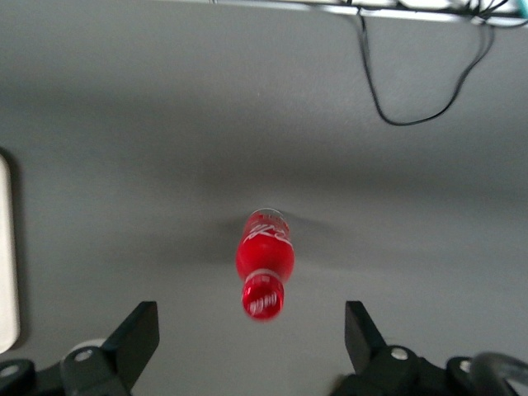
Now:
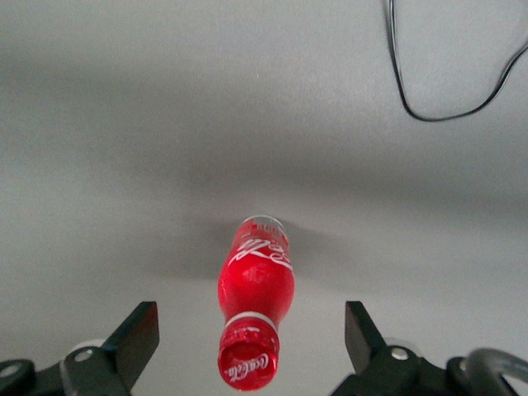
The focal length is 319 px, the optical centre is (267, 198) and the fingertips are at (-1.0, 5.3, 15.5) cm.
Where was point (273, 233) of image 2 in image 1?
[276, 221]
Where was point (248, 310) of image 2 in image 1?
[261, 268]
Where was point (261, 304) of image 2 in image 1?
[269, 267]
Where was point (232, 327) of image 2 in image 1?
[250, 280]
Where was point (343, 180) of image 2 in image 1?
[333, 176]
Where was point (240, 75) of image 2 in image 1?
[244, 94]
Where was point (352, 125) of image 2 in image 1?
[338, 131]
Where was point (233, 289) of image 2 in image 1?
[248, 257]
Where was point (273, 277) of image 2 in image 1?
[278, 249]
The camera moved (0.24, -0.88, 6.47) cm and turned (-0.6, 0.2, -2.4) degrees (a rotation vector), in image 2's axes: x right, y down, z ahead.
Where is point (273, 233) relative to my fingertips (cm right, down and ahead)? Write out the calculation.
Same point in image 1: (276, 221)
Lens distortion: small
Corrected for the turn = (276, 221) rotated by (0.6, -0.2, 2.4) degrees = (274, 218)
Shift in y = 218 − 233 = -15 px
Pixels from centre = 218 − 198 = 20 px
Depth = (focal length × move down − pixels from centre × move ahead) / shift = (319 × (-0.88) − 20 × 6.47) / (-15) = (-280.72 − 129.4) / (-15) = -410.12 / (-15) = 27.3 cm
Right of the camera = (x − centre x) × depth / focal length = (273 − 267) × 27.3 / 319 = 0.5 cm
Down from the camera = (y − centre y) × depth / focal length = (233 − 198) × 27.3 / 319 = 3.0 cm
Offset = (right, down, depth) − fingertips = (0.5, 3.0, 27.3) − (-1.0, 5.3, 15.5) = (1.5, -2.3, 11.8) cm
Between the fingers? no
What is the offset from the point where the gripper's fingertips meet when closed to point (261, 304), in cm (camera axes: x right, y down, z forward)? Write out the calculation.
Same point in image 1: (269, 267)
Lens distortion: small
Corrected for the turn = (269, 267) rotated by (0.6, -0.2, 2.4) degrees = (265, 264)
Shift in y = 264 − 304 = -40 px
Pixels from centre = 264 − 198 = 66 px
Depth = (focal length × move down − pixels from centre × move ahead) / shift = (319 × (-0.88) − 66 × 6.47) / (-40) = (-280.72 − 427.02) / (-40) = -707.74 / (-40) = 17.7 cm
Right of the camera = (x − centre x) × depth / focal length = (261 − 267) × 17.7 / 319 = -0.3 cm
Down from the camera = (y − centre y) × depth / focal length = (304 − 198) × 17.7 / 319 = 5.9 cm
Offset = (right, down, depth) − fingertips = (-0.3, 5.9, 17.7) − (-1.0, 5.3, 15.5) = (0.7, 0.6, 2.2) cm
Between the fingers? no
